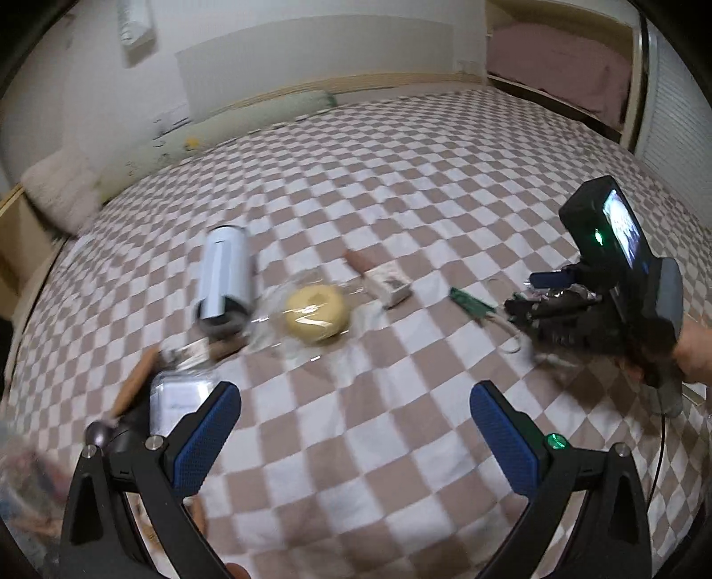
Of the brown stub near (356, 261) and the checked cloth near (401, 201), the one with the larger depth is the checked cloth.
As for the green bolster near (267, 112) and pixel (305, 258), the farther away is the green bolster near (267, 112).
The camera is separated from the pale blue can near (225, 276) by 9.9 inches.
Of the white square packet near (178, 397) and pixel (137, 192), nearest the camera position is the white square packet near (178, 397).
